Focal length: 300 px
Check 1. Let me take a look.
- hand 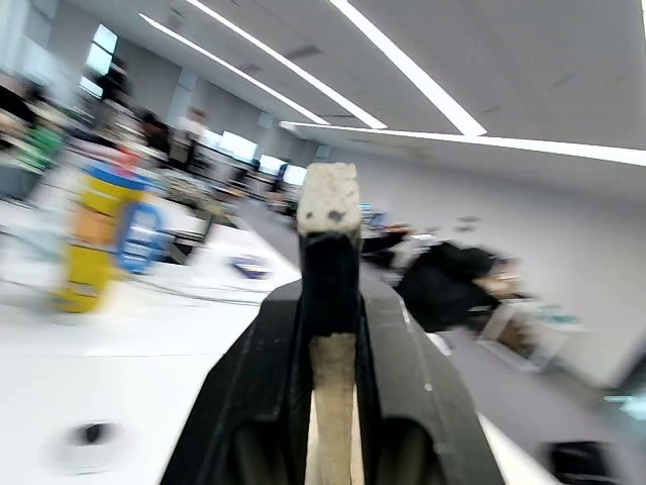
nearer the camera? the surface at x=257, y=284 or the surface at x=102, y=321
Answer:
The surface at x=102, y=321
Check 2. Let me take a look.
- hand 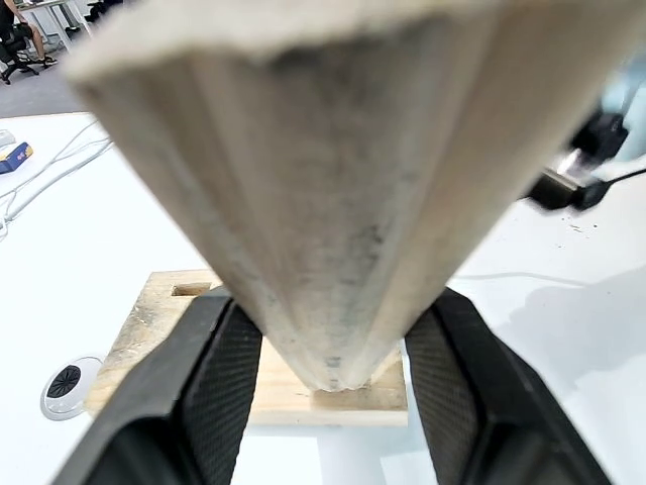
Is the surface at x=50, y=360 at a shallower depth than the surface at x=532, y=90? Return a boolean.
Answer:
False
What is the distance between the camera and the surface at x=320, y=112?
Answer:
Around 3.3 centimeters
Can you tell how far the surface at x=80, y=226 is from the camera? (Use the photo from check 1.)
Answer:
Around 41.1 centimeters
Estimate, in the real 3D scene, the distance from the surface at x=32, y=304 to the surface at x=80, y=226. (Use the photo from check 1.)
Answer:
Around 13.0 centimeters
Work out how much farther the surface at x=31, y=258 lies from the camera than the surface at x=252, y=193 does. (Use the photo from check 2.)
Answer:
Around 31.0 centimeters
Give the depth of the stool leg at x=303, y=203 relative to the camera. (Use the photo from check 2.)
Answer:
Around 4.1 centimeters
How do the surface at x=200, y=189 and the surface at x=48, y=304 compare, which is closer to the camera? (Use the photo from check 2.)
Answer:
The surface at x=200, y=189
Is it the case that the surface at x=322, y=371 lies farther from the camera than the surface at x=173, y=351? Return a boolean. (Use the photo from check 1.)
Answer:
False
